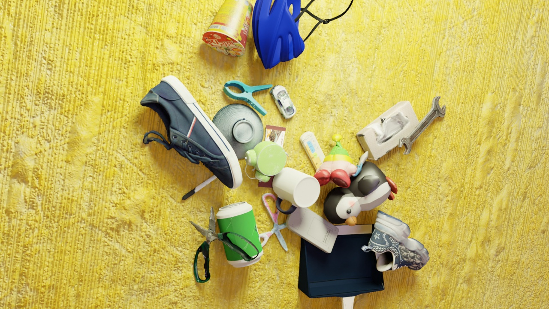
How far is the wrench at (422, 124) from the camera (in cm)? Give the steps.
Opposite edges: (444, 105), (404, 154)
Actual size across the view ≈ 17.8 cm
Size in the image = √((444 − 404)² + (154 − 105)²) = 63 px
Focal length ≈ 390 px
Distance = focal length × actual size ÷ size in the image = 390 × 17.8 ÷ 63 = 110.2 cm
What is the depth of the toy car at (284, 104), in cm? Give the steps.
Opposite edges: (275, 86), (291, 117)
Actual size across the view ≈ 9.0 cm
Size in the image = √((291 − 275)² + (117 − 86)²) = 35 px
Distance = focal length × actual size ÷ size in the image = 390 × 9.0 ÷ 35 = 100.3 cm
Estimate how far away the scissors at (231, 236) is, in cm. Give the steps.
Opposite edges: (193, 264), (262, 246)
Actual size across the view ≈ 16.4 cm
Size in the image = √((262 − 193)² + (264 − 246)²) = 71 px
Distance = focal length × actual size ÷ size in the image = 390 × 16.4 ÷ 71 = 90.1 cm
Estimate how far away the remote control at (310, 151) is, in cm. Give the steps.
Opposite edges: (304, 132), (321, 164)
Actual size across the view ≈ 9.5 cm
Size in the image = √((321 − 304)² + (164 − 132)²) = 36 px
Distance = focal length × actual size ÷ size in the image = 390 × 9.5 ÷ 36 = 102.9 cm
